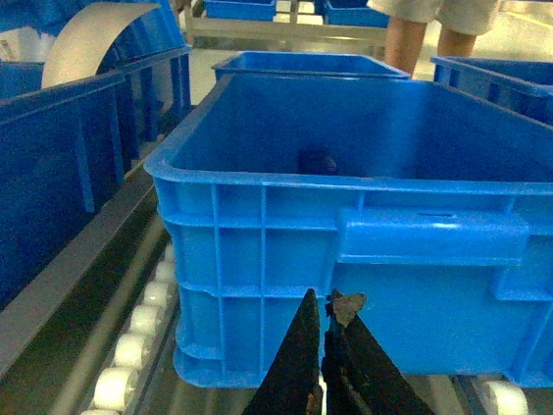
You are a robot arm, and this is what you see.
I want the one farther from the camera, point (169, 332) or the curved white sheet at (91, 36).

curved white sheet at (91, 36)

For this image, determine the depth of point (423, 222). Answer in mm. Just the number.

205

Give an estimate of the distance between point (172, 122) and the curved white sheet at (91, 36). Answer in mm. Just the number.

357

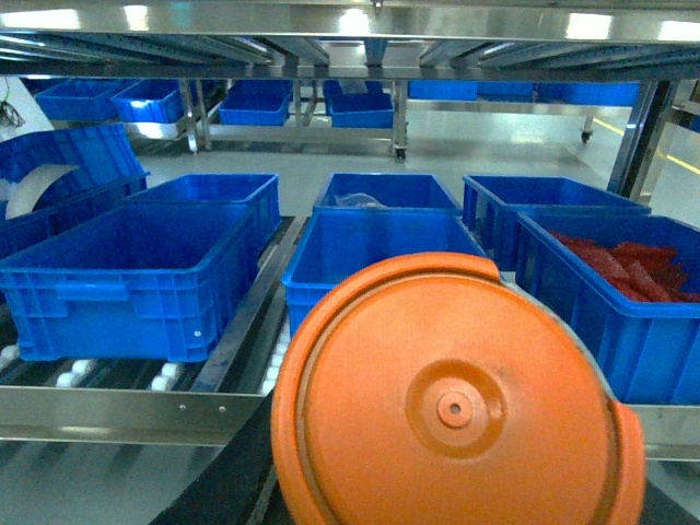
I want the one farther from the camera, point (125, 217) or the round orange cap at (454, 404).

point (125, 217)

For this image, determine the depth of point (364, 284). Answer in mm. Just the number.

71

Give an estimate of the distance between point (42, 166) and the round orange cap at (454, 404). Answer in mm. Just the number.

1224

